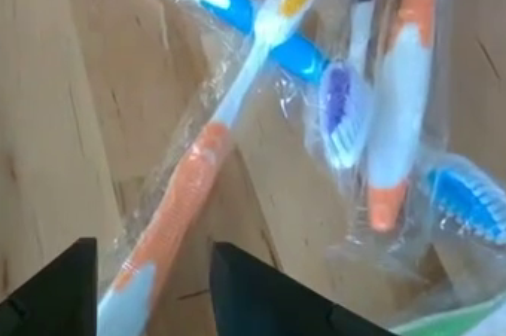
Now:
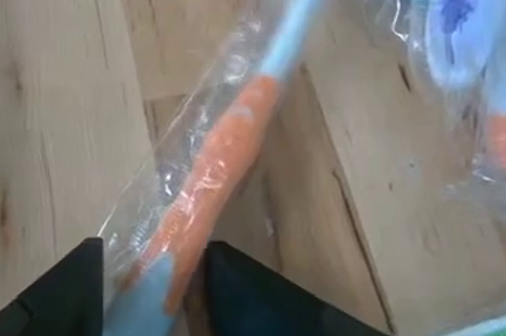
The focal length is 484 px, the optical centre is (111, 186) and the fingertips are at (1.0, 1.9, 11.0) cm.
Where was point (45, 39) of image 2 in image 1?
[33, 134]
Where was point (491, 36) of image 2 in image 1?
[367, 124]
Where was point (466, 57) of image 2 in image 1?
[350, 141]
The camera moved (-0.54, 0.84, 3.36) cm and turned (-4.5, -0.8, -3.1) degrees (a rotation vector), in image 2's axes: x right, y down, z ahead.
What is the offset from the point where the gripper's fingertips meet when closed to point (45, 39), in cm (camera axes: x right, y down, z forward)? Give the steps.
Match in image 1: (33, 134)
Lens distortion: small
Without the rotation = (33, 134) rotated by (4.5, 0.8, 3.1) degrees = (43, 91)
Disparity in y = 91 − 39 = 52 px
Pixels from centre = 91 − 186 = -95 px
Depth = (focal length × move down − pixels from centre × move ahead) / disparity = (484 × 0.84 − (-95) × 3.36) / 52 = (406.56 − (-319.2)) / 52 = 725.76 / 52 = 14.0 cm
Right of the camera = (x − centre x) × depth / focal length = (45 − 111) × 14.0 / 484 = -1.9 cm
Down from the camera = (y − centre y) × depth / focal length = (39 − 186) × 14.0 / 484 = -4.3 cm
From the fingertips = (right, down, depth) − fingertips = (-1.9, -4.3, 14.0) − (1.0, 1.9, 11.0) = (-2.9, -6.2, 3.0) cm
Between the fingers? no
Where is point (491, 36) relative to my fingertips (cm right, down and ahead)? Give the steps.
Match in image 1: (367, 124)
Lens distortion: small
Without the rotation = (367, 124) rotated by (4.5, 0.8, 3.1) degrees = (383, 99)
Disparity in x = 383 − 491 = -108 px
Pixels from centre = 383 − 111 = 272 px
Depth = (focal length × move right − pixels from centre × move ahead) / disparity = (484 × (-0.54) − 272 × 3.36) / (-108) = (-261.36 − 913.92) / (-108) = -1175.28 / (-108) = 10.9 cm
Right of the camera = (x − centre x) × depth / focal length = (491 − 111) × 10.9 / 484 = 8.6 cm
Down from the camera = (y − centre y) × depth / focal length = (36 − 186) × 10.9 / 484 = -3.4 cm
From the fingertips = (right, down, depth) − fingertips = (8.6, -3.4, 10.9) − (1.0, 1.9, 11.0) = (7.6, -5.3, -0.1) cm
Between the fingers? no
